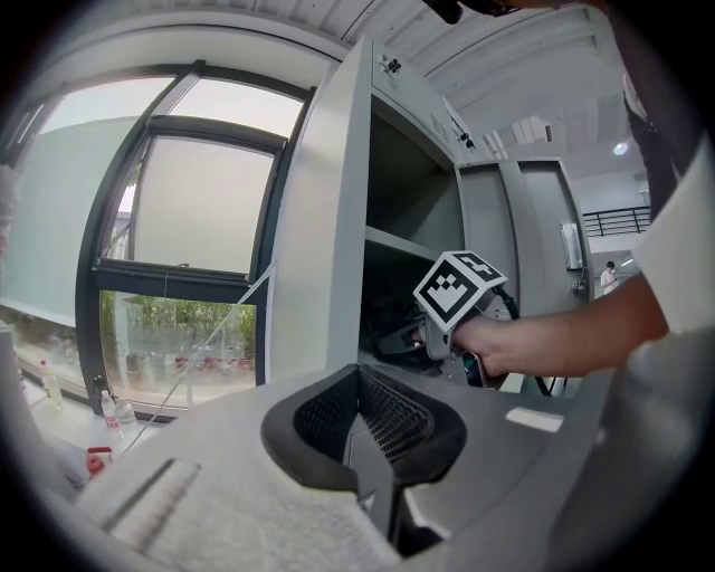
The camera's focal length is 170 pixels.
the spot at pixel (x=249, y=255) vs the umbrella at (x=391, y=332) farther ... The spot at pixel (x=249, y=255)
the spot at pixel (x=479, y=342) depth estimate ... 16.2cm
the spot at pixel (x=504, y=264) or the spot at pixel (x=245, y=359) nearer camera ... The spot at pixel (x=504, y=264)
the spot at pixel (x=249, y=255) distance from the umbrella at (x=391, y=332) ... 77.6cm
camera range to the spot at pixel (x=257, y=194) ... 75.2cm
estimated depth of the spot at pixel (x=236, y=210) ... 70.4cm
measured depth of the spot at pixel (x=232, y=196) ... 69.3cm
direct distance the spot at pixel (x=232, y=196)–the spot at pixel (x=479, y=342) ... 107.5cm
